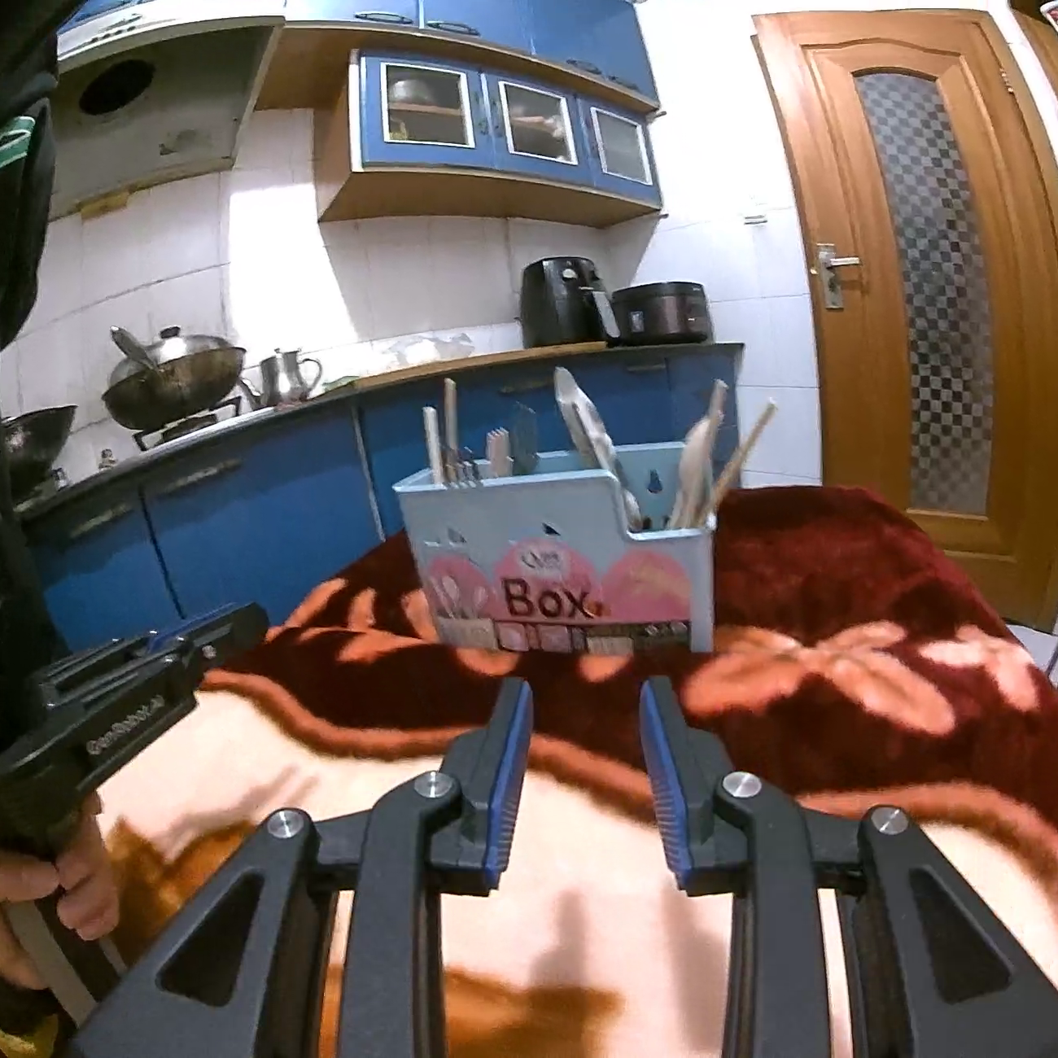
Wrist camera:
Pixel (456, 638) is 0 centimeters above the table.
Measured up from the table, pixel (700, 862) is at 9 centimeters.
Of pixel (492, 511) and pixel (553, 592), pixel (492, 511) is higher.
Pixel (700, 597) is 3 centimeters above the table.
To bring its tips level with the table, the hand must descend 8 centimeters.
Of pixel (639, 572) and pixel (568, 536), pixel (568, 536) is higher.
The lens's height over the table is 16 centimeters.
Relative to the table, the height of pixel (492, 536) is 7 centimeters.
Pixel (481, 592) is 4 centimeters above the table.
